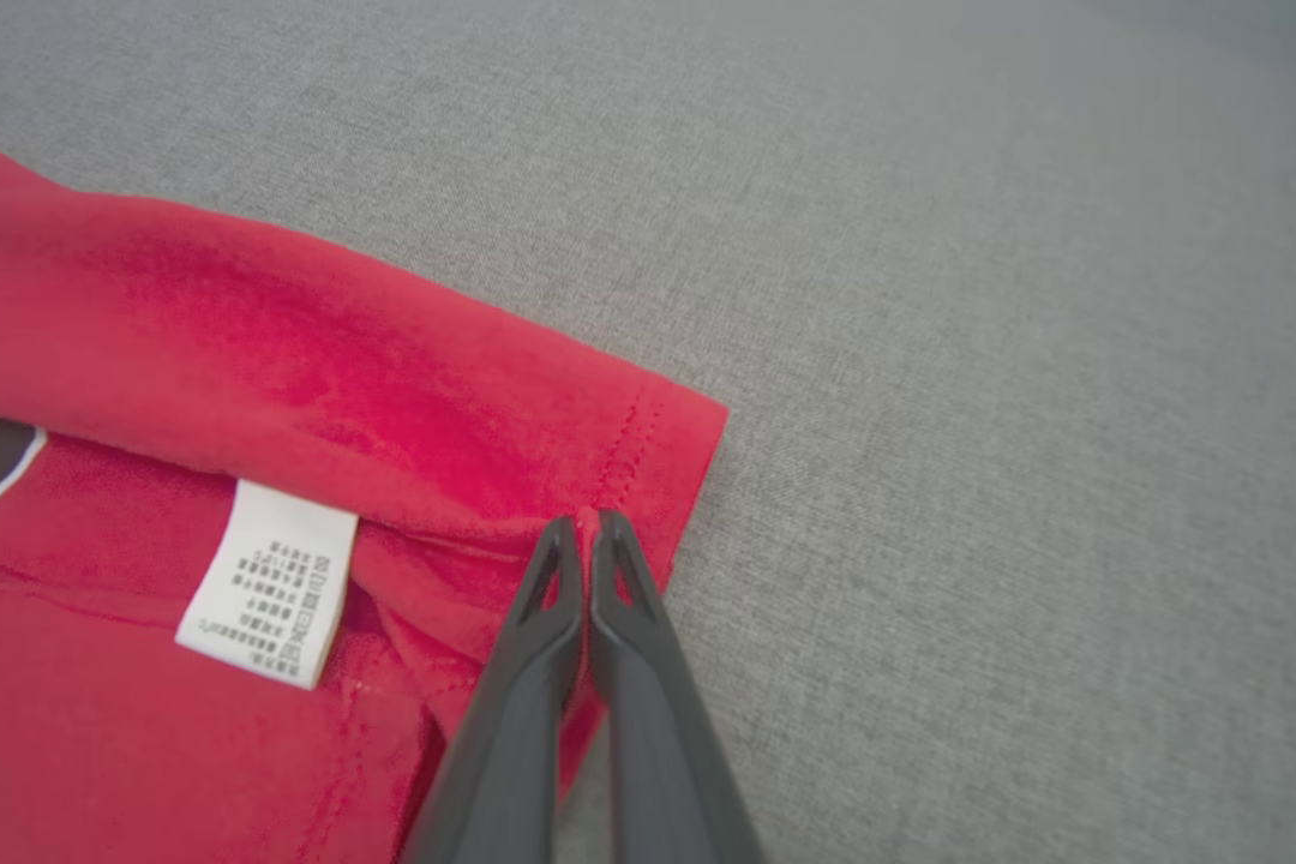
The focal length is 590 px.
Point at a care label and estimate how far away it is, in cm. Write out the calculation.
Pixel: (267, 581)
Opposite edges: (243, 668), (302, 499)
Size in the image = sqrt((302 - 243)^2 + (668 - 499)^2) = 179 px
Actual size: about 3.1 cm
Distance = focal length * actual size / size in the image = 590 * 3.1 / 179 = 10.2 cm
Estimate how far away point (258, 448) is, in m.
0.114
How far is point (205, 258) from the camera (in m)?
0.126
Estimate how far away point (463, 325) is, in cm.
12.0
